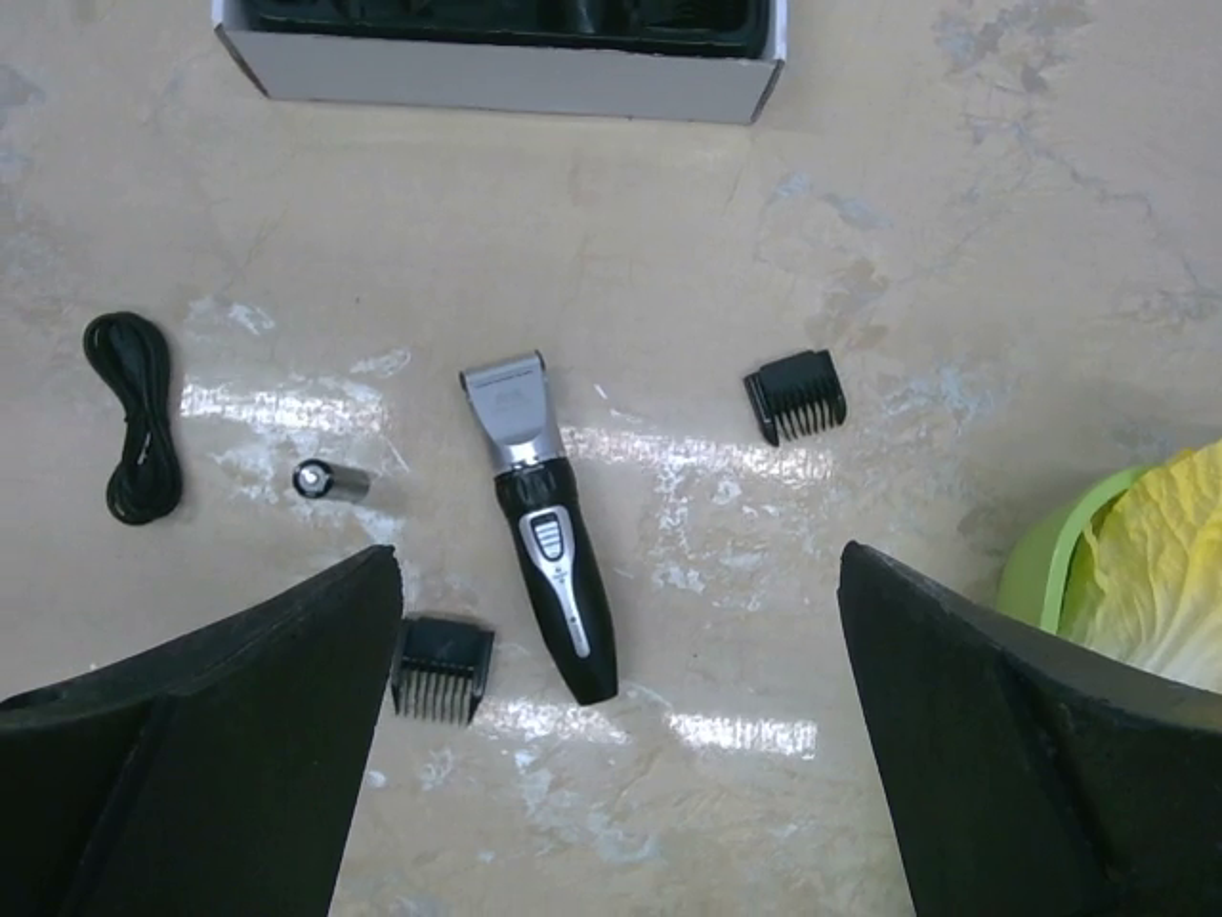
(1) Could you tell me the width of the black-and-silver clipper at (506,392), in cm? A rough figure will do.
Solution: 4
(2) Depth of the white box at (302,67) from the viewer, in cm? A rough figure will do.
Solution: 38
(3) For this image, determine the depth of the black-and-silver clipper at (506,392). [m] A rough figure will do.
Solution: 0.38
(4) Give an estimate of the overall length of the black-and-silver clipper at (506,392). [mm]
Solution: 178
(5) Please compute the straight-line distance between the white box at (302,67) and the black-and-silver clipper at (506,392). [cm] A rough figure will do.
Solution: 20
